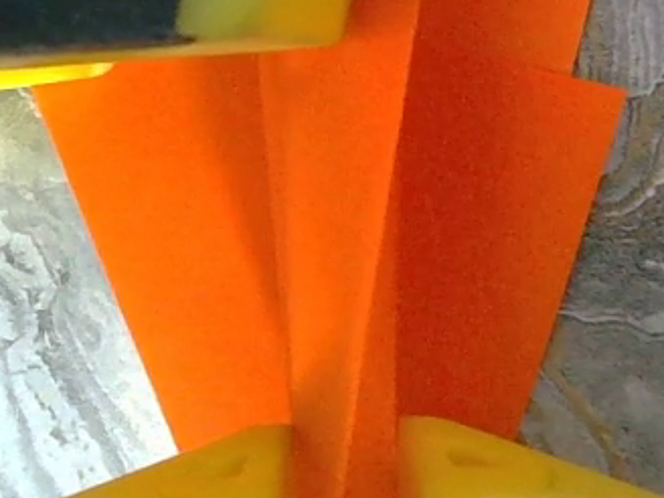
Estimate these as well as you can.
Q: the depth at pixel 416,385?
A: approx. 9.7 centimetres
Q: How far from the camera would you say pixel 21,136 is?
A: approx. 12.3 centimetres
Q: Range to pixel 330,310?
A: approx. 9.2 centimetres
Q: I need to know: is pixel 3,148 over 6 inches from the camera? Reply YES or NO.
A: NO
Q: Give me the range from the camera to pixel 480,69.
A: approx. 9.5 centimetres
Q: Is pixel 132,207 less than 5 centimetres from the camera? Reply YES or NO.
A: NO
